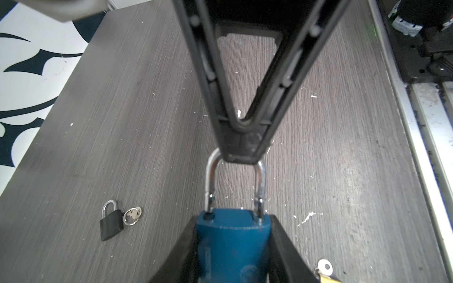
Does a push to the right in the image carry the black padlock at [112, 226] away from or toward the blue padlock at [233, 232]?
Toward.

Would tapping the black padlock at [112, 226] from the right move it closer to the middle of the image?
No.

